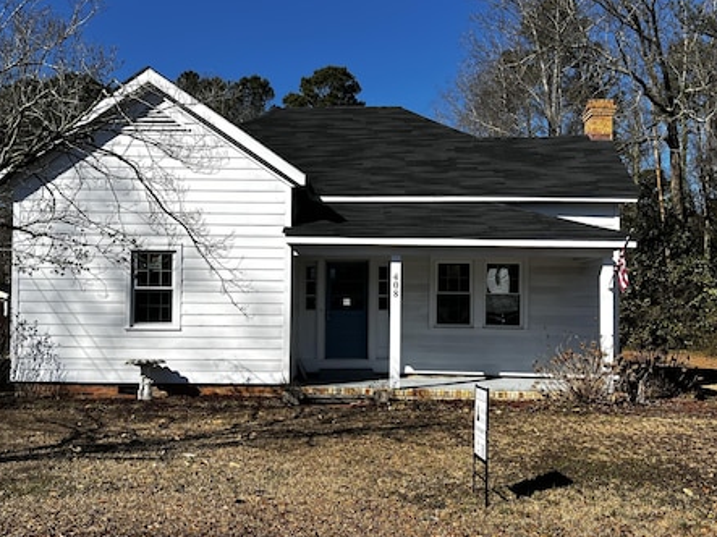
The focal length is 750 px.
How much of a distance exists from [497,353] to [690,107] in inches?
811

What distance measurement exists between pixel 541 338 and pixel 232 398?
5.85 metres

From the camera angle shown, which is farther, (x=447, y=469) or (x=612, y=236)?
(x=612, y=236)

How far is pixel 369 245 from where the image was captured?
1243cm

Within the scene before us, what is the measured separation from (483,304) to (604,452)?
5.80m

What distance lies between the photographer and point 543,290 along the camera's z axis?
14.2 metres

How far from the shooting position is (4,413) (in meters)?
10.9

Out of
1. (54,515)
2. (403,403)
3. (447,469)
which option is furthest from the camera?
(403,403)

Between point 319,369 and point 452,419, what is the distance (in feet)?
13.6

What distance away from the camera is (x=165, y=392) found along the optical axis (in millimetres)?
12483

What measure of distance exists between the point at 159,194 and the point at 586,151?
30.1ft

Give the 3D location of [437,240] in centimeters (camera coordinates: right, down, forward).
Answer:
(130, -46, 1238)

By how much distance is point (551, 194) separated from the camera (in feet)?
47.0

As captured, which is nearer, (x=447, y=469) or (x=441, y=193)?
(x=447, y=469)

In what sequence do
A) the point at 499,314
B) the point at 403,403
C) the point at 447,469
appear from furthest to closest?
the point at 499,314 → the point at 403,403 → the point at 447,469

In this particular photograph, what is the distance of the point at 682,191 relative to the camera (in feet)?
92.7

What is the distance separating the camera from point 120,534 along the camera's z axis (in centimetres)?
562

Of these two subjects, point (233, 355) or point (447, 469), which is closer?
point (447, 469)

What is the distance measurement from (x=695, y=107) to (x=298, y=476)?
27818 millimetres

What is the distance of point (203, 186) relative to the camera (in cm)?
1264

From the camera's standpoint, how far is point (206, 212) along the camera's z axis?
497 inches

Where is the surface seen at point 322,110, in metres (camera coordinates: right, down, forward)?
(-0.88, -3.85, 18.48)

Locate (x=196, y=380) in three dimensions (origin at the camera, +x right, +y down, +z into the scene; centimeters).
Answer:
(-272, 189, 1252)
